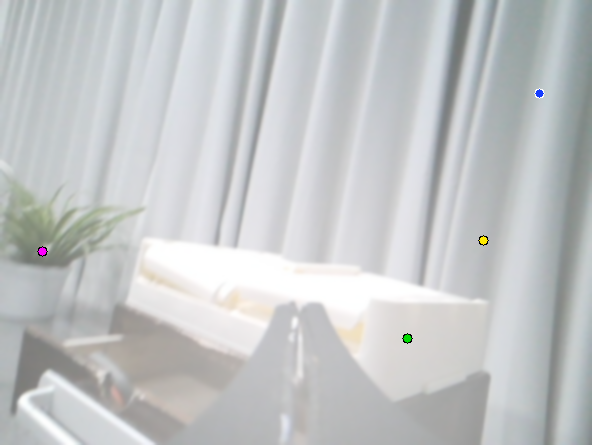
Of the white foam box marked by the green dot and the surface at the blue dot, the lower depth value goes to the white foam box marked by the green dot.
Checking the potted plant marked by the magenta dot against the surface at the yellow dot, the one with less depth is the surface at the yellow dot.
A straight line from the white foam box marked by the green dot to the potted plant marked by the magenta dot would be 105.3 cm long.
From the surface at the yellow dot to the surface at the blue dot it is 25.9 cm.
